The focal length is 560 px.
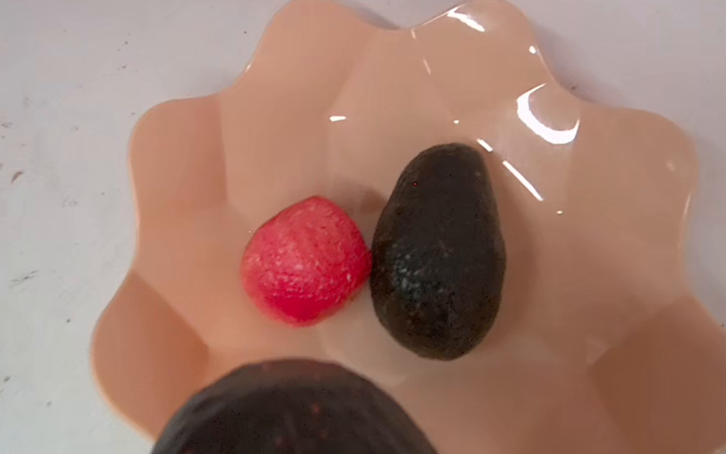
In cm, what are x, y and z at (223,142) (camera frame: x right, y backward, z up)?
(-7.2, -27.2, 4.0)

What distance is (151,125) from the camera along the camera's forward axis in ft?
0.798

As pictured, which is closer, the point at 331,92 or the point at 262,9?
the point at 331,92

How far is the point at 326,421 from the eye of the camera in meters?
0.079

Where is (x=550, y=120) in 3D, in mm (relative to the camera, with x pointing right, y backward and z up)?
(89, -281, 50)

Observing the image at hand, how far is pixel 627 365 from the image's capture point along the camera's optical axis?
0.815 ft

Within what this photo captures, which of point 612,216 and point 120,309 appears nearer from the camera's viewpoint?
point 120,309

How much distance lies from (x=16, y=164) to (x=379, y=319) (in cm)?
22.6

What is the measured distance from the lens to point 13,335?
0.271 metres

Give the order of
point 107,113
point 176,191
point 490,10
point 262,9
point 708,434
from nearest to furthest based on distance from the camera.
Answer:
point 708,434 < point 176,191 < point 490,10 < point 107,113 < point 262,9

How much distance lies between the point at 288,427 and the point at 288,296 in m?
0.160

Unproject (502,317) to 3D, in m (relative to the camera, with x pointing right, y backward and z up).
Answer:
(0.064, -0.279, -0.039)

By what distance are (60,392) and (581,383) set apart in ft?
0.789

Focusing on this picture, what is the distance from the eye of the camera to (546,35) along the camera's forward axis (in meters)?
0.356

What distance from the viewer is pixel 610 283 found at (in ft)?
0.870

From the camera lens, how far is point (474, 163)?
0.861 feet

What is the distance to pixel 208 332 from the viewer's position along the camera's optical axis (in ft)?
0.827

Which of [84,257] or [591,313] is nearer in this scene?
[591,313]

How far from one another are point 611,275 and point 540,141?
67 mm

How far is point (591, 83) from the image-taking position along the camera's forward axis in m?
0.345

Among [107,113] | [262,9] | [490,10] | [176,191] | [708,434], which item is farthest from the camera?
[262,9]

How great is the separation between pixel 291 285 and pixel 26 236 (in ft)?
0.542

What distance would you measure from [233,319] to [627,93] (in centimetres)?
25.9
